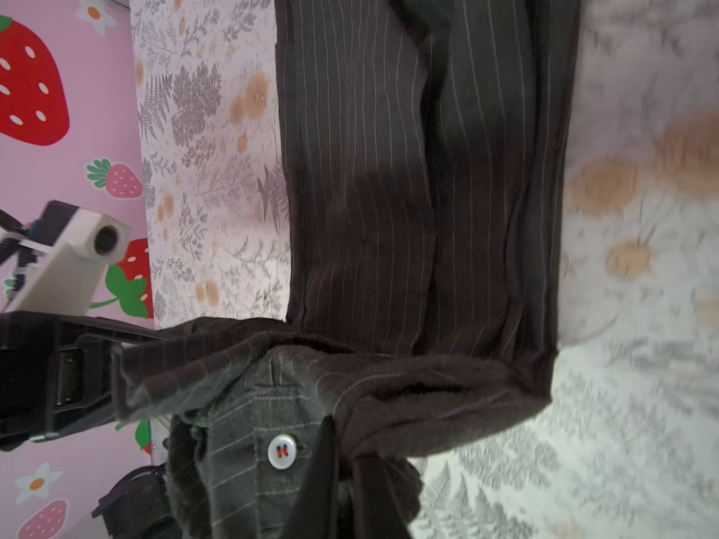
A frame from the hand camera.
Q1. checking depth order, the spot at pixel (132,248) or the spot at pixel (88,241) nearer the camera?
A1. the spot at pixel (88,241)

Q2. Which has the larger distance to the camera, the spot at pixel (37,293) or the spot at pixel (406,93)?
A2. the spot at pixel (406,93)

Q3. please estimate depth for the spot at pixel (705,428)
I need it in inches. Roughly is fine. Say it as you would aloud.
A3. six inches

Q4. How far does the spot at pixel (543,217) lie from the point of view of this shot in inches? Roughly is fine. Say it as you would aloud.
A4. seven inches

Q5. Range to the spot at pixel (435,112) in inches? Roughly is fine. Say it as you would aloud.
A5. eight inches

